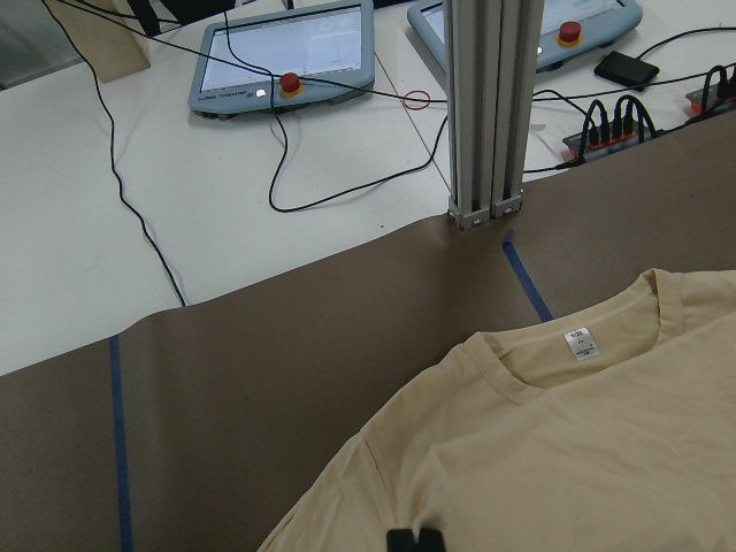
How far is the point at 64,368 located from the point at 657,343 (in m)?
0.55

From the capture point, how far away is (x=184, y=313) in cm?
53.7

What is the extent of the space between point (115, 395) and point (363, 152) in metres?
0.45

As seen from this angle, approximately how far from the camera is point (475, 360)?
45.7 centimetres

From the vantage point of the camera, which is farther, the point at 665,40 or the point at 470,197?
the point at 665,40

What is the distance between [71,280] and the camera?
2.376 feet

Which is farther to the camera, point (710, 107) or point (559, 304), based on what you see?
point (710, 107)

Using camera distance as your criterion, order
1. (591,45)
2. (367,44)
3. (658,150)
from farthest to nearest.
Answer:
(367,44)
(591,45)
(658,150)

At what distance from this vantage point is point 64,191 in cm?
82.0

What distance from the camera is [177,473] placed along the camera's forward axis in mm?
455

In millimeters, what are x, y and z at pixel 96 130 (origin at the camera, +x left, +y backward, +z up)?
(457, -887, 240)

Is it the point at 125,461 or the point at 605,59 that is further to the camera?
the point at 605,59

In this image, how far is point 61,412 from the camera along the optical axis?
0.50m

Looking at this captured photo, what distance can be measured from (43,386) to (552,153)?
646 mm

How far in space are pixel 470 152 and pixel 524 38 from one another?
99 millimetres

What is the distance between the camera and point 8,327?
0.70 m

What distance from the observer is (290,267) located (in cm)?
67.7

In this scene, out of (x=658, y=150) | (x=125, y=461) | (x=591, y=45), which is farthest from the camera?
(x=591, y=45)

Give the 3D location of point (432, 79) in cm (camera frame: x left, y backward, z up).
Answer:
(-9.7, -81.3, 29.7)

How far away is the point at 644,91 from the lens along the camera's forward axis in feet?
2.39

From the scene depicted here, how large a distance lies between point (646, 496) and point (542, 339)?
0.14 metres

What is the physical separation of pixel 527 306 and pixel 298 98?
0.50 metres

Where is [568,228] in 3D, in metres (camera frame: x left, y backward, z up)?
(-0.193, -0.515, 0.045)
